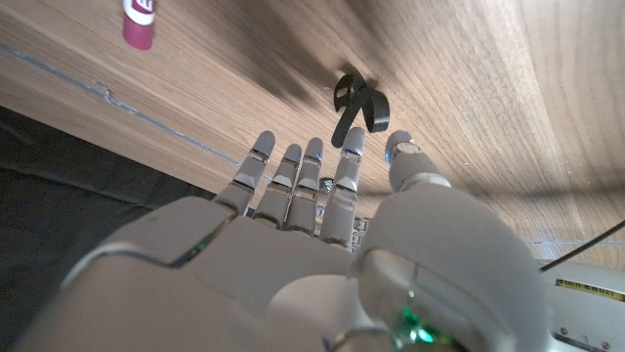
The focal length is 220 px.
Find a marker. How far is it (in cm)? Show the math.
Location: (140, 22)
Endpoints: (123, 25), (152, 25)
Size in the image = 152 − 123 = 29 px
True size ≈ 1.9 cm
Depth = focal length × true size / size in the image = 220 × 1.9 / 29 = 14.4 cm
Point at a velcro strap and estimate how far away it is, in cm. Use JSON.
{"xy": [358, 103], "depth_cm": 16.5}
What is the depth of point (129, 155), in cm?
46.3
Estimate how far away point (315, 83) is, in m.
0.181
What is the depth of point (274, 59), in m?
0.169
